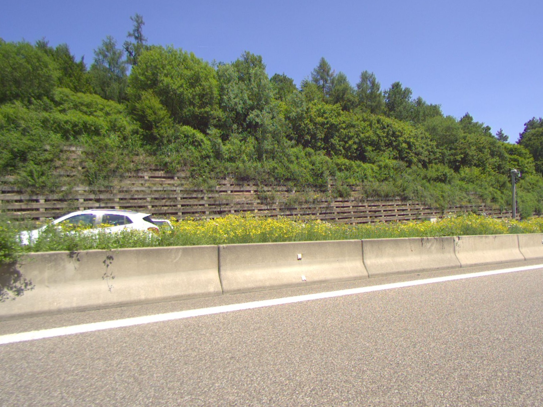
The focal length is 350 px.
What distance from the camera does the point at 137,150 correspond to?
92.7ft

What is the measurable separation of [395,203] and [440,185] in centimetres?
972

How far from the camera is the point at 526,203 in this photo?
193 feet

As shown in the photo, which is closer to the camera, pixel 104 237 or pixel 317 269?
pixel 104 237

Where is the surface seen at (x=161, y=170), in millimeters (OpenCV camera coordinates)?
(-9197, -2660, 29042)

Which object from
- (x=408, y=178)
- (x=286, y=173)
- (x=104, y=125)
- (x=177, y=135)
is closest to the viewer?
(x=104, y=125)

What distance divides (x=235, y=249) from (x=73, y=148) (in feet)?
81.1

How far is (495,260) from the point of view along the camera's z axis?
1055 cm

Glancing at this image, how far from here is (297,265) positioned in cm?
702

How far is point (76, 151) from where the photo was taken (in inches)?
1023

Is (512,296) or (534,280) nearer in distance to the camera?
(512,296)

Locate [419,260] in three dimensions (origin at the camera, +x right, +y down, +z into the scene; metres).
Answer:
(3.77, 1.39, 8.89)

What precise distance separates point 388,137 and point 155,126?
34.8m

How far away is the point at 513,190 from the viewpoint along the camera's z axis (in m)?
58.6

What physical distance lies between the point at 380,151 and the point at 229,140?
24.8 meters

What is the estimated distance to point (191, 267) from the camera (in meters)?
5.90

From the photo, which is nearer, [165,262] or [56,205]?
[165,262]

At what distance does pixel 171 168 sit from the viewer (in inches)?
1155

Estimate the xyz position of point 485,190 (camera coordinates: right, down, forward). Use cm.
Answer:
(3290, -195, 5378)

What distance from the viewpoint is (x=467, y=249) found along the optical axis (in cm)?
1010

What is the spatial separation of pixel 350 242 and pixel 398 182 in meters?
38.6

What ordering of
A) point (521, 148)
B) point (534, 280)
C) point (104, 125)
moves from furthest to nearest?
point (521, 148) > point (104, 125) > point (534, 280)

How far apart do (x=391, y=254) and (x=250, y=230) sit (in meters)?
3.76
